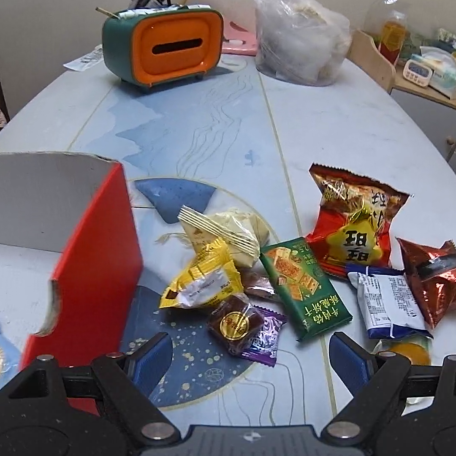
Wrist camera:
### For the part of the red-and-white box at (94, 255) to be kept by the crop, which half of the frame should be trimmed off, right or left?
right

### To slide the white-blue pack at (386, 302) away from the brown-and-purple candy at (246, 327), which way do I push it, left or right, from the camera's view?
right

